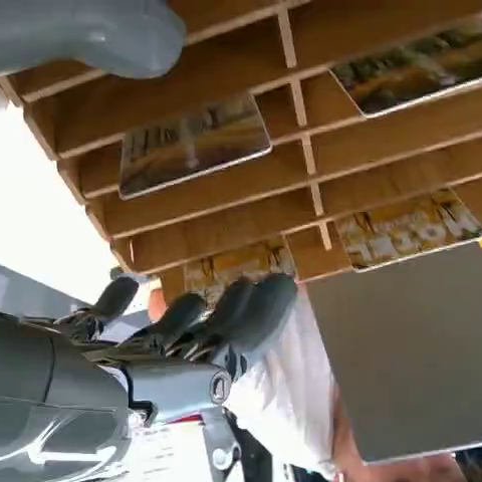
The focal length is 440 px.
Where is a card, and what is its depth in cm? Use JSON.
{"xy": [413, 228], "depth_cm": 18.9}
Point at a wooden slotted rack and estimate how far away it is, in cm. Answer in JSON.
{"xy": [350, 163], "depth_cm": 19.0}
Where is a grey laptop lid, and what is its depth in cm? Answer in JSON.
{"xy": [469, 338], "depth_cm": 30.8}
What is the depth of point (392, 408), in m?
0.30
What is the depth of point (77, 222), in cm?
41.7
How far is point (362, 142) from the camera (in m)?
0.19
